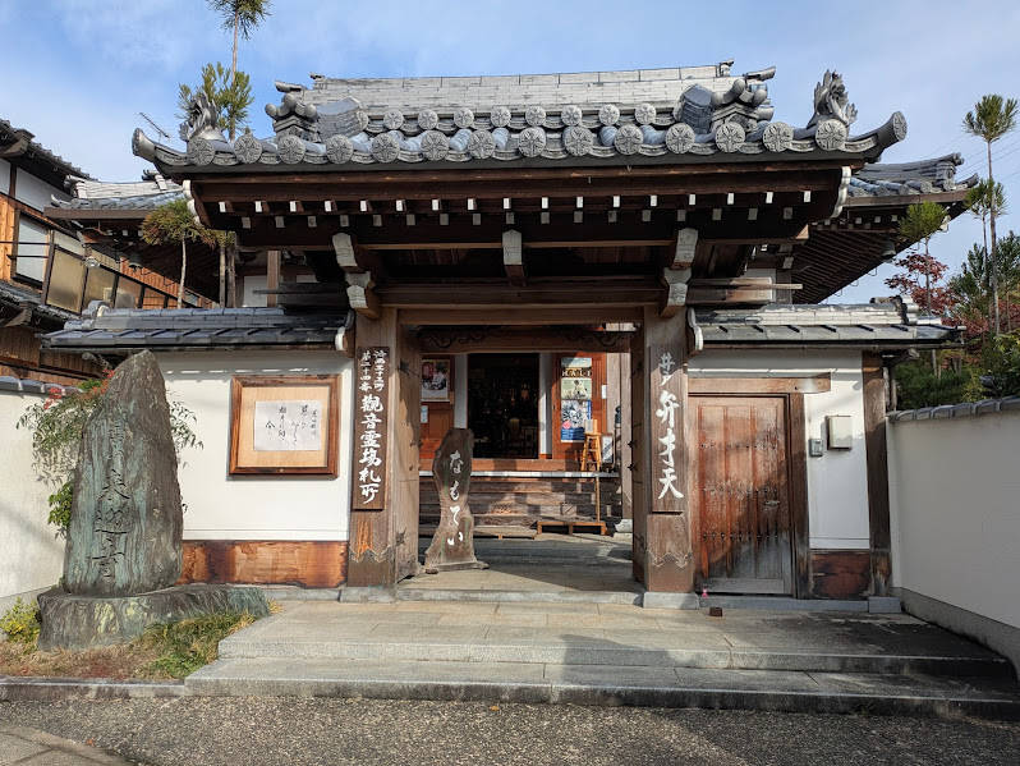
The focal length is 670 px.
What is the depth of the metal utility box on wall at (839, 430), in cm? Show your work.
Edges: (839, 415), (839, 450)
True size ≈ 35.7 cm
Apparent size = 450 - 415 = 35 px
Depth = focal length * true size / apparent size = 670 * 35.7 / 35 = 683.4 cm
